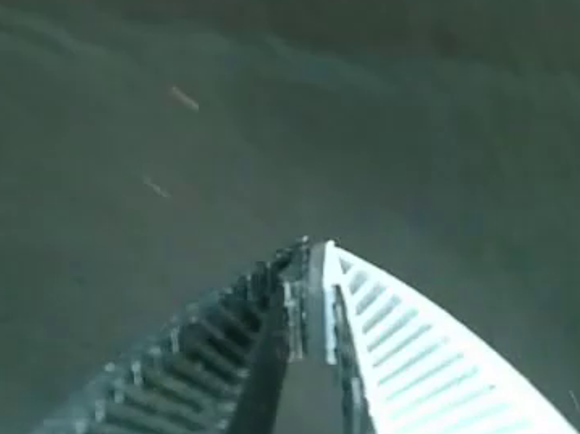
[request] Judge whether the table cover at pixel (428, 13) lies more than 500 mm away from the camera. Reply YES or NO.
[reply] NO
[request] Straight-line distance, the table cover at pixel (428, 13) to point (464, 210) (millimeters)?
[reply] About 59 mm.
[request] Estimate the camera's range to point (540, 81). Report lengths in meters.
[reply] Around 0.197 m.
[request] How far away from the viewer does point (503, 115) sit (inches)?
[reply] Approximately 7.9 in.
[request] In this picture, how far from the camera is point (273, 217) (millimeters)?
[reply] I'd say 223 mm.
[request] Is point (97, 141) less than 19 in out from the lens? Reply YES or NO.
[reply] YES
